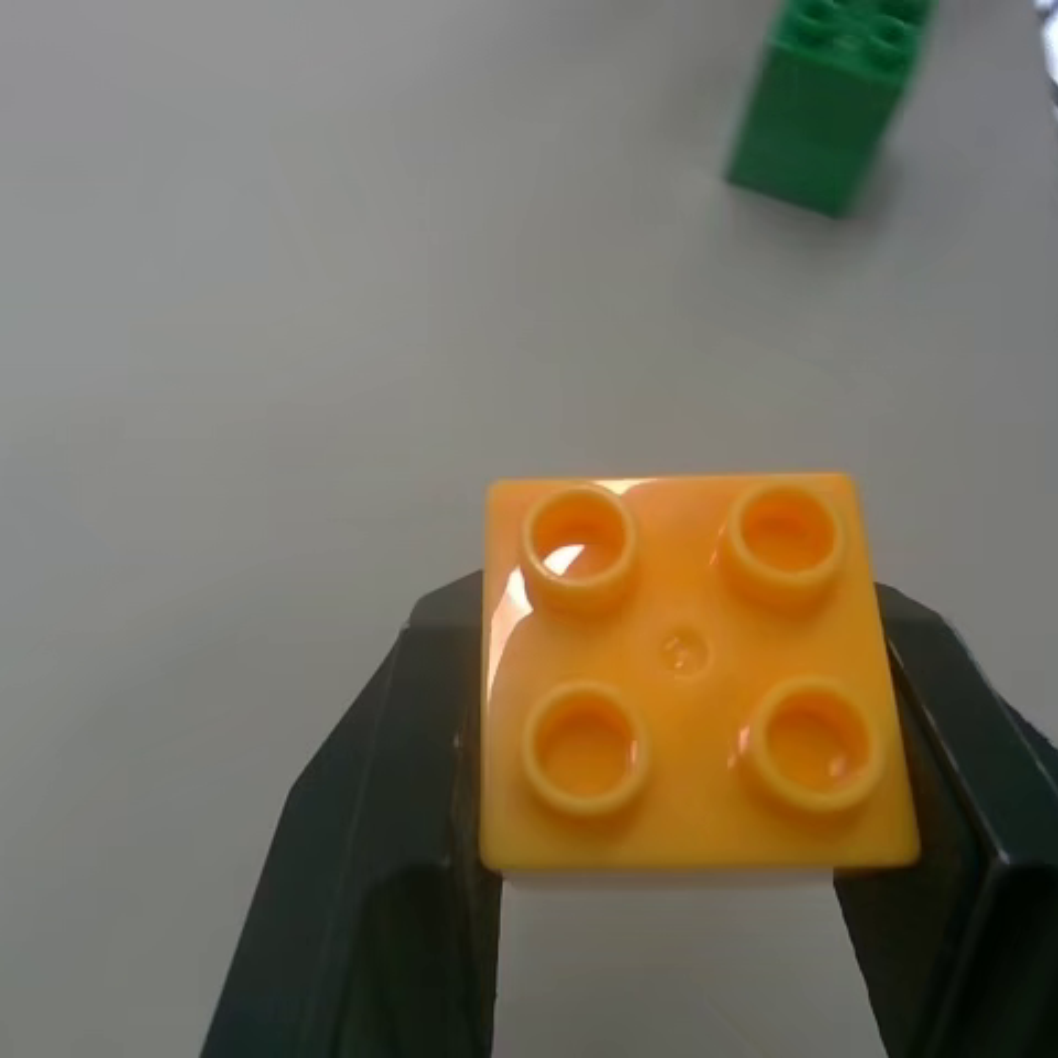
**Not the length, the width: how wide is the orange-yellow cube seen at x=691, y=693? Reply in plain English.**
The real-world width of the orange-yellow cube seen at x=691, y=693 is close to 33 millimetres.

